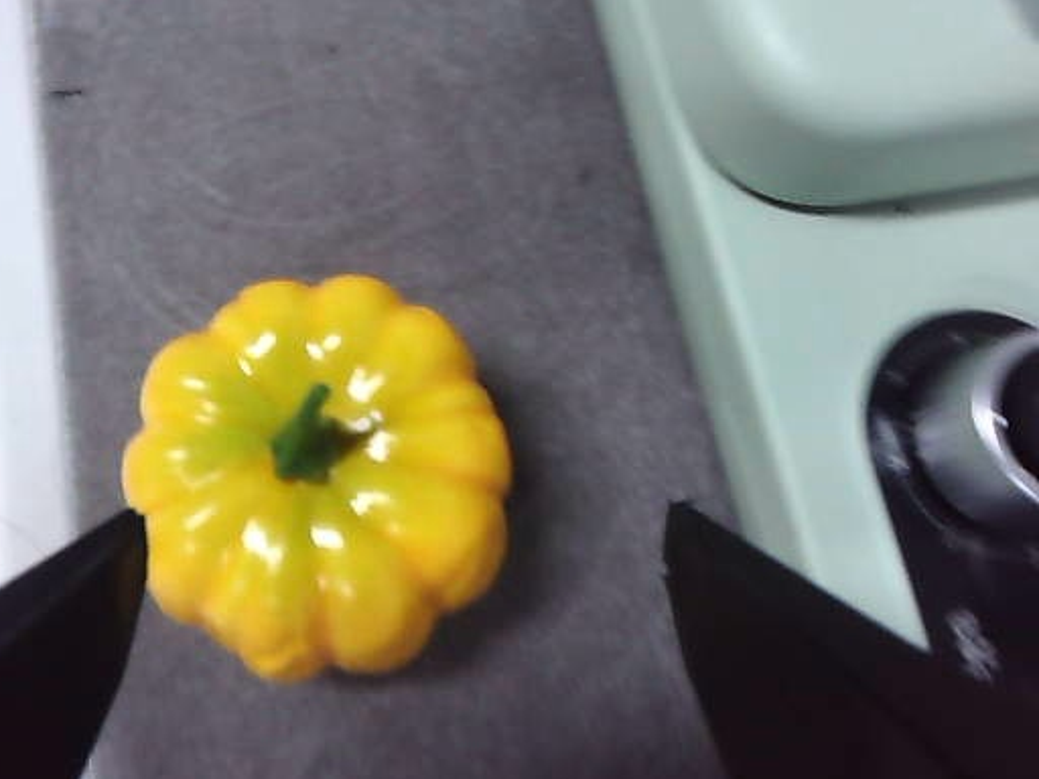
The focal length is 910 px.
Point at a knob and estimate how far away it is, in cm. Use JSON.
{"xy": [979, 416], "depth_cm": 15.6}
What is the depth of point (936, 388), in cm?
16.7
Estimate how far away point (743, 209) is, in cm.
18.7
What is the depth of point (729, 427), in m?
0.187
